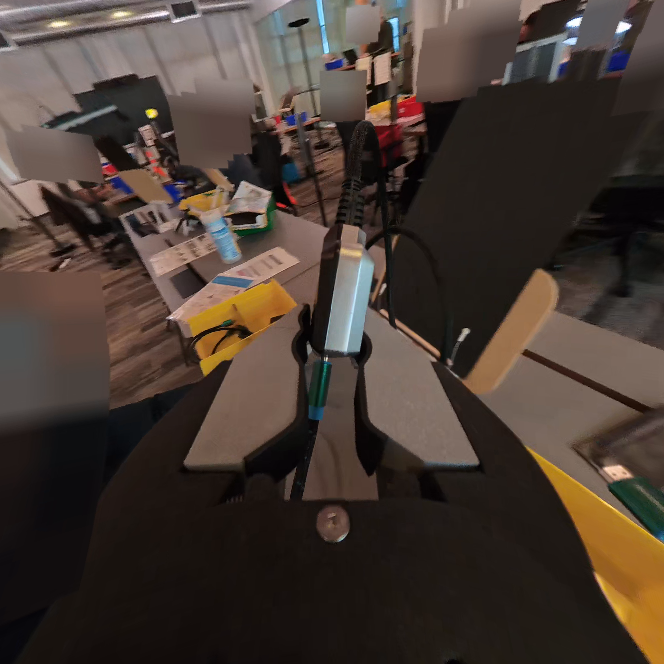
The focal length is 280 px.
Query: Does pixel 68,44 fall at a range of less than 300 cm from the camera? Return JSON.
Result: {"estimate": false}
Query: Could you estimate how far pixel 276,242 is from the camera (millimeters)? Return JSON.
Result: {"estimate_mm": 1307}
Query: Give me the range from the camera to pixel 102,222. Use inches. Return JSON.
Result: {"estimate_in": 132.6}
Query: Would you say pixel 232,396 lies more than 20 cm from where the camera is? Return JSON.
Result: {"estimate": false}
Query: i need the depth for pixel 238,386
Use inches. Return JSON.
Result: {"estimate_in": 3.3}
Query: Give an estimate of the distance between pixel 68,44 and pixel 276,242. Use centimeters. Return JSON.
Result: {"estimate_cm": 739.5}
